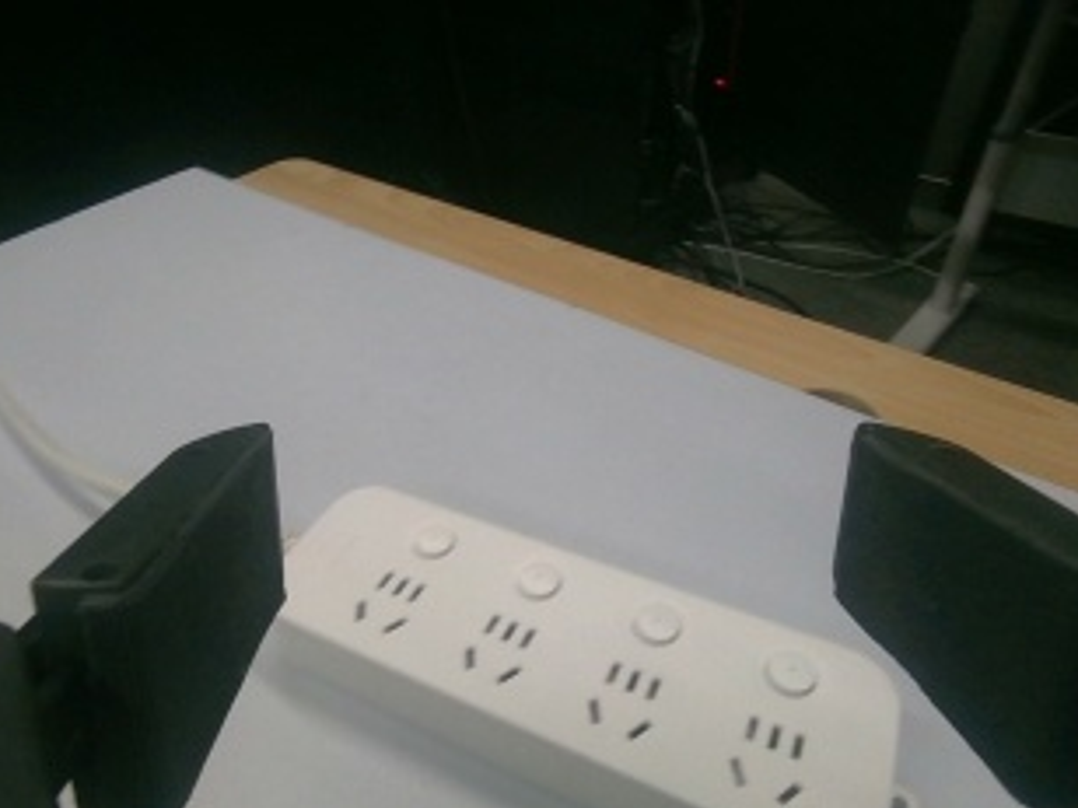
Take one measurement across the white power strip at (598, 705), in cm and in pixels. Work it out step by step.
True size ≈ 7.2 cm
Edge pixels: (567, 795), (643, 577)
Size in pixels = √((643 − 567)² + (795 − 577)²) = 231 px
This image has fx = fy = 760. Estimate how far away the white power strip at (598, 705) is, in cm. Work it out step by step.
Depth = focal length × true size / size in pixels = 760 × 7.2 / 231 = 23.7 cm
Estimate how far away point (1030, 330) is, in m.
1.550
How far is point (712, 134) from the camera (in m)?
2.083
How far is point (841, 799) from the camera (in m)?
0.197
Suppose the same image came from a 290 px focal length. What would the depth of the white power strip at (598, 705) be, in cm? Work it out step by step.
Depth = focal length × true size / size in pixels = 290 × 7.2 / 231 = 9.0 cm
